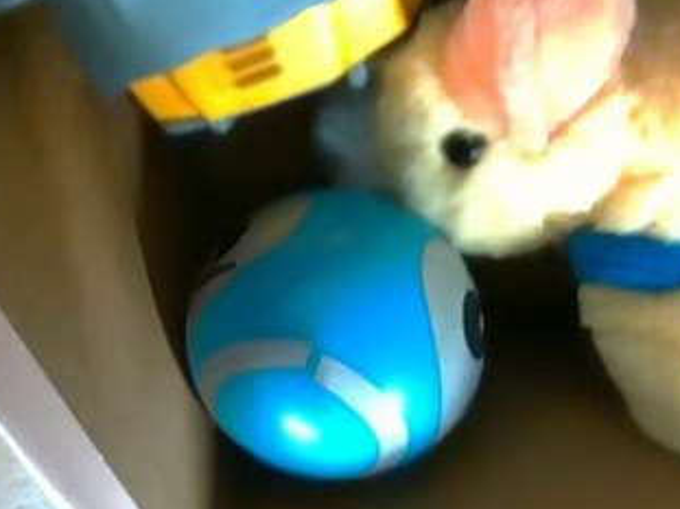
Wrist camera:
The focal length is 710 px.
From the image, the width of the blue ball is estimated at 2.1 in.
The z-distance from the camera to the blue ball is 4.8 in.
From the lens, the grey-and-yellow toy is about 3.5 in away.
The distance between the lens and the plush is 4.3 in.
